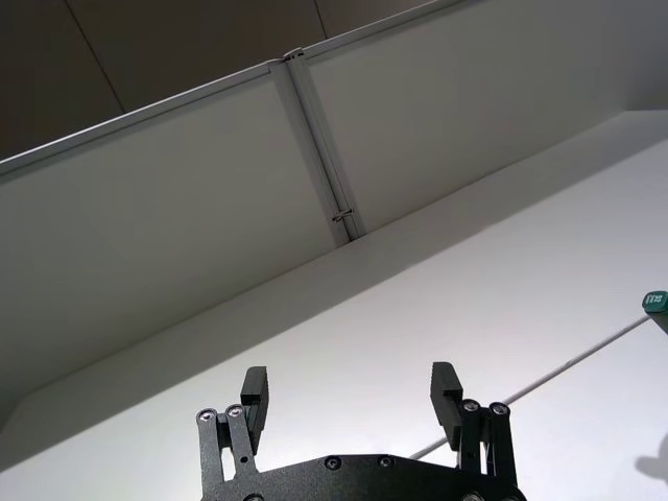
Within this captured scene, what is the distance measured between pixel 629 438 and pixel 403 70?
0.582 m

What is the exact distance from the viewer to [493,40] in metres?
0.703

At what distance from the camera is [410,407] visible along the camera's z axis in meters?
0.372

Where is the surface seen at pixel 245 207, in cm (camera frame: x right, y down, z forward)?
(-14.2, -7.5, 66.9)

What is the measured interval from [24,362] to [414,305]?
622 mm

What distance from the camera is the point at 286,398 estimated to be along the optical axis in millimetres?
442

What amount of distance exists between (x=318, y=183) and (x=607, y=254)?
426 millimetres

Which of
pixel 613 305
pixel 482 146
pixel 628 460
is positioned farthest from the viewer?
pixel 482 146

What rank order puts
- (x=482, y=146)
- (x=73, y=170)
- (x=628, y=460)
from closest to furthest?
(x=628, y=460), (x=73, y=170), (x=482, y=146)

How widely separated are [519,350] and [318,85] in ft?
1.539

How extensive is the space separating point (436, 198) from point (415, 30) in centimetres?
28.9

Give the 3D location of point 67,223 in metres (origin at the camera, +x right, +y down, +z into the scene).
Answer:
(-0.386, -0.043, 0.591)

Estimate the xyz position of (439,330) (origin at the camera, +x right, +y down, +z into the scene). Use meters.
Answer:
(0.114, 0.082, 0.439)

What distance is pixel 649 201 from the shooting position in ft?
1.583

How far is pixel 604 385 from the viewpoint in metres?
0.316

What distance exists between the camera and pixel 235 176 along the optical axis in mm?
645

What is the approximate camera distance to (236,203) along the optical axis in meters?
0.662

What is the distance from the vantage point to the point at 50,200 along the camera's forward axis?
57.2cm

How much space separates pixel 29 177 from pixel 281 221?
360mm

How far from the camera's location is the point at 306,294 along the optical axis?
60.5cm

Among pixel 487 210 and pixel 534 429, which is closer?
pixel 534 429

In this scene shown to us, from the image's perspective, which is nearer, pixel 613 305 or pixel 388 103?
pixel 613 305

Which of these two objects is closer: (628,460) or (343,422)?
(628,460)
